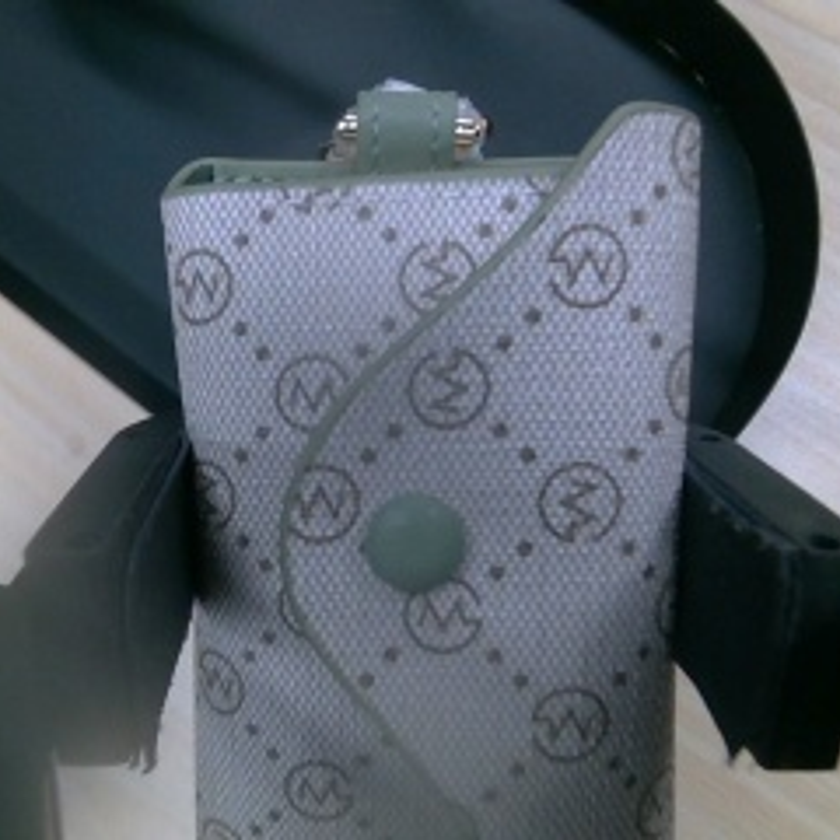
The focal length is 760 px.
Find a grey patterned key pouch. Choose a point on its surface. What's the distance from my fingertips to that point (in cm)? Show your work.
Where the fingertips would meet: pixel (405, 463), depth ≈ 11.2 cm
Grey patterned key pouch: pixel (432, 299), depth ≈ 7.6 cm
Ahead = object depth - fingertip depth = 7.6 - 11.2 = -3.6 cm
Right of the fingertips ≈ 0.0 cm
Down from the fingertips ≈ -1.9 cm
Total distance = √(ahead² + right² + down²) = √((-3.6)² + 0.0² + (-1.9)²) = 4.1 cm
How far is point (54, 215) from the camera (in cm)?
22.8
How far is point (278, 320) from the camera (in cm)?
7.9
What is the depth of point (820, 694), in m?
0.069
